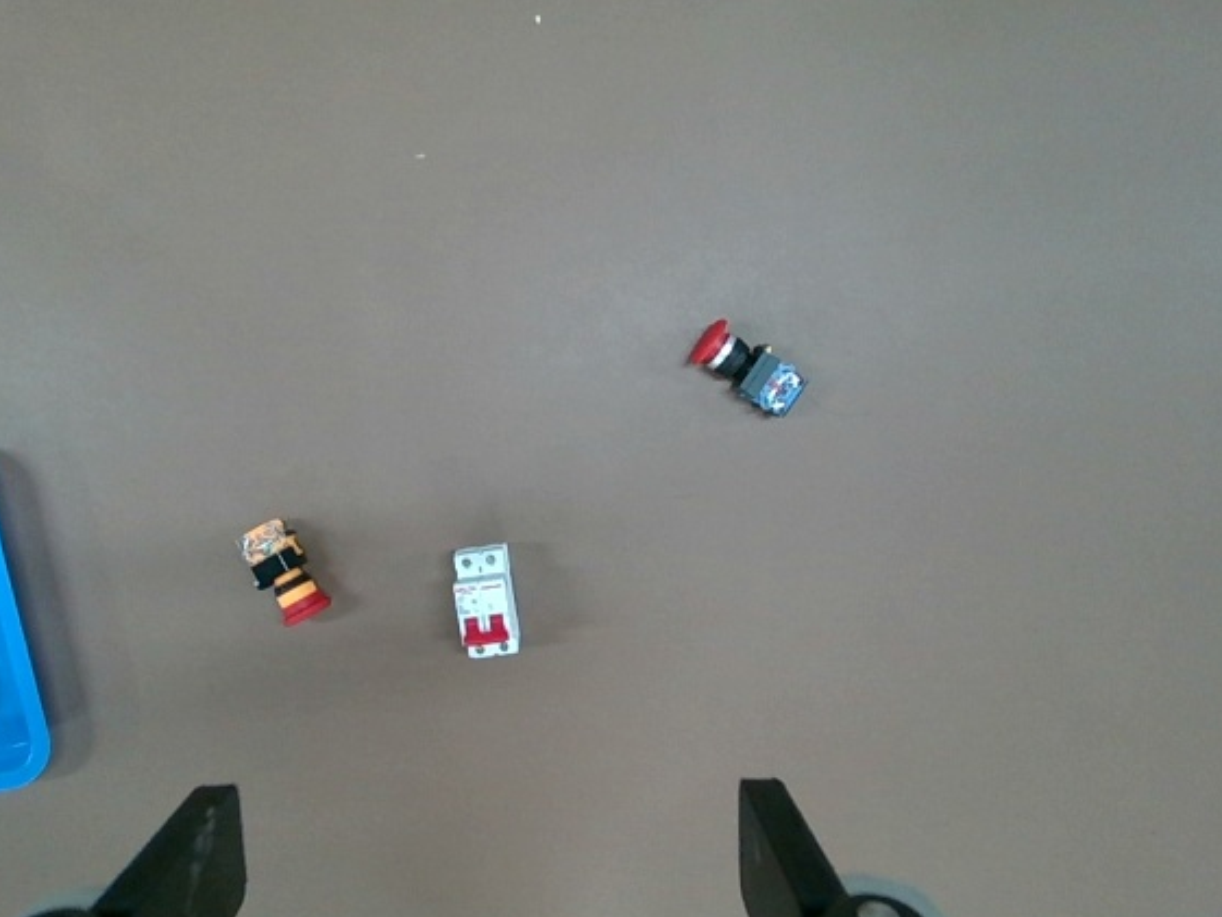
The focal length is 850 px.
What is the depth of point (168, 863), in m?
0.121
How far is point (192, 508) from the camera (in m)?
0.641
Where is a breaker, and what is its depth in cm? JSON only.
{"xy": [484, 604], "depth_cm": 58.3}
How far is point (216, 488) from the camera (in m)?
0.639
